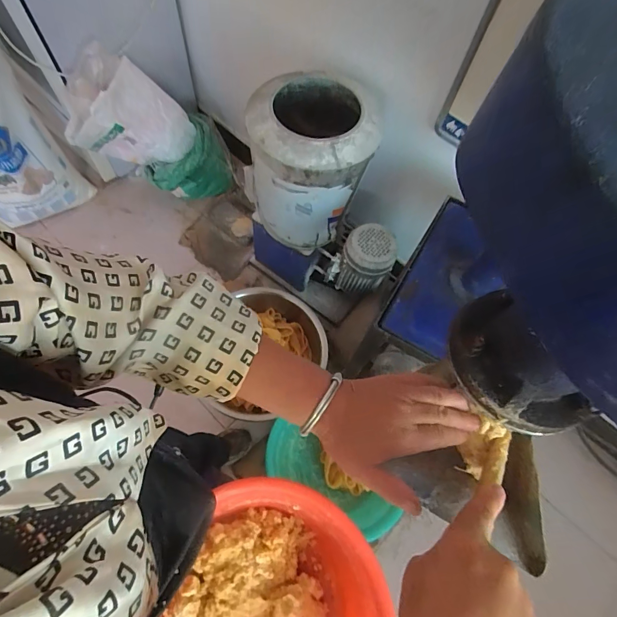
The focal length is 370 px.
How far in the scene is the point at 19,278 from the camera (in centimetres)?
20.5

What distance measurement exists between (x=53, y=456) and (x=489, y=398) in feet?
1.122

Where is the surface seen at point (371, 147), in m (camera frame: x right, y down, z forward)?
(0.152, -0.400, 0.923)

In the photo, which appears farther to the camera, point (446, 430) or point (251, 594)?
point (251, 594)

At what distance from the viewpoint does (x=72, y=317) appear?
24.9cm

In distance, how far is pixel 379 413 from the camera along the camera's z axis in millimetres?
339

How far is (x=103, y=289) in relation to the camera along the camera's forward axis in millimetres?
286

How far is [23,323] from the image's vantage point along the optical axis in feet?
0.659

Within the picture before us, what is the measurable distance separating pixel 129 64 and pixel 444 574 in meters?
1.841

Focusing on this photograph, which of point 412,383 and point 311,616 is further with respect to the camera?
point 311,616

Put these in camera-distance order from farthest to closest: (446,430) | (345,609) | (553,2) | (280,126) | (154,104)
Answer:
(154,104)
(280,126)
(345,609)
(446,430)
(553,2)

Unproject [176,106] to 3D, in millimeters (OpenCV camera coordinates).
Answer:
(-594, -905, 1601)

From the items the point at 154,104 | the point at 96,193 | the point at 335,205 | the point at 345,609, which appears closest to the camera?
the point at 345,609

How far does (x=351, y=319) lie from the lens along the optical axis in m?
1.595

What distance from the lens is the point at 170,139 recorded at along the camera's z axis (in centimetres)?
146.9

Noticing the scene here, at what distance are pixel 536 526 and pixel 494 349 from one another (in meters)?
0.163

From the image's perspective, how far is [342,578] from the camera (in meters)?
0.780

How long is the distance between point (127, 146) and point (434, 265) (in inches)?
54.55

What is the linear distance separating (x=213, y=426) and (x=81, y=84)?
4.613ft

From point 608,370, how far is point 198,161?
5.840 ft

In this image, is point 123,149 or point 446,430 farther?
point 123,149

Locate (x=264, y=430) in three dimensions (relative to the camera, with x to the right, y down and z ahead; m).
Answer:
(-0.165, 0.441, 1.333)

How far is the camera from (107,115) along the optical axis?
52.36 inches
